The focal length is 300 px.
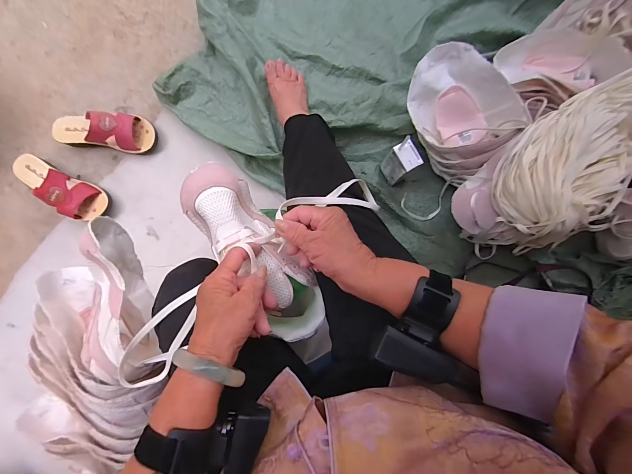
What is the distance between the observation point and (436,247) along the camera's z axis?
2.360 feet

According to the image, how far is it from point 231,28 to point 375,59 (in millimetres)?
329

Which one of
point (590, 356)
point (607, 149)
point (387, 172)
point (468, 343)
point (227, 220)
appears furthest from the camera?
point (387, 172)

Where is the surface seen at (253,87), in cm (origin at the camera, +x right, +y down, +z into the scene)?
(-13.6, -32.6, 66.0)

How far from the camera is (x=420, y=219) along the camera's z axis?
27.89 inches

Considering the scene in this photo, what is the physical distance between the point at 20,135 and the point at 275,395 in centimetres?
87.4

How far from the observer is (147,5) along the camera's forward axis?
73.2 centimetres

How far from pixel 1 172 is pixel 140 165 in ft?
1.077

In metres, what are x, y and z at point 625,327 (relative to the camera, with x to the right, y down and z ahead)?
(0.223, 0.065, 0.217)

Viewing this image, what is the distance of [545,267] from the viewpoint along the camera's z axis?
705 millimetres

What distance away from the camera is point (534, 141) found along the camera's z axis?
49.6 cm

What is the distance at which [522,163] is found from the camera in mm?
486

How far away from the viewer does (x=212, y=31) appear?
2.112 feet

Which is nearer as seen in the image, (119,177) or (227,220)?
(227,220)

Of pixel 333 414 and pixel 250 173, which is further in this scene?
pixel 250 173

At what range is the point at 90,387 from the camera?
0.401m

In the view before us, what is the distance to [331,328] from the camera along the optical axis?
0.395m

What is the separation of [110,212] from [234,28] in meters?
0.504

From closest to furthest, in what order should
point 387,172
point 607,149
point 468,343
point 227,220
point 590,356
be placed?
point 590,356, point 468,343, point 227,220, point 607,149, point 387,172

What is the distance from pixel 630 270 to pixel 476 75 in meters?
0.576

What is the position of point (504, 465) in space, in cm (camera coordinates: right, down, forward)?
(10.2, 12.4, 16.3)

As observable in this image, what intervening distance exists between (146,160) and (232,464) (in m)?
0.677
